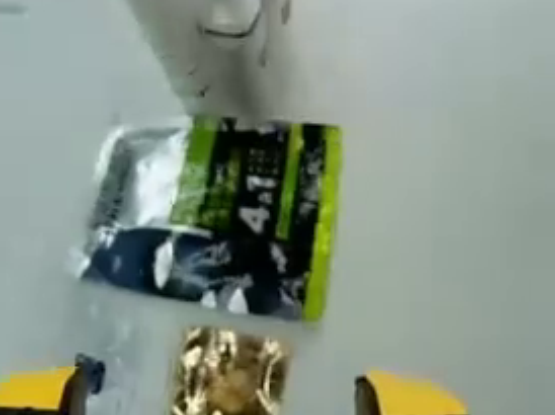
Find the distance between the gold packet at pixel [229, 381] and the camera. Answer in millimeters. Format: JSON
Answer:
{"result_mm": 228}
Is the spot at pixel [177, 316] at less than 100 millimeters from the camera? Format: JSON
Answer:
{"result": false}
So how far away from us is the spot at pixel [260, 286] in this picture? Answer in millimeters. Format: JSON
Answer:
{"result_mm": 239}
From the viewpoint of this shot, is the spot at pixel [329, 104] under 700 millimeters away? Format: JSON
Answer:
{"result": true}
